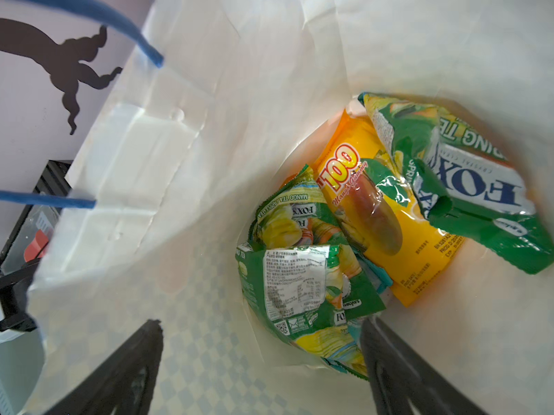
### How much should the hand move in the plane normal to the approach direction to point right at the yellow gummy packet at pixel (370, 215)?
Right 11.7 cm, down 4.1 cm

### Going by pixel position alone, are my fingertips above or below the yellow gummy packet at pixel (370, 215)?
Below

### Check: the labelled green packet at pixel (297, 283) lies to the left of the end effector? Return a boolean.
False

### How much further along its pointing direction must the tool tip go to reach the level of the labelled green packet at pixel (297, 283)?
9.4 cm

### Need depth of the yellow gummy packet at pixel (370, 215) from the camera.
25.5 cm

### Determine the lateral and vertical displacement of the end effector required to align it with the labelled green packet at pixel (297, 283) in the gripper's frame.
Right 3.1 cm, down 6.9 cm

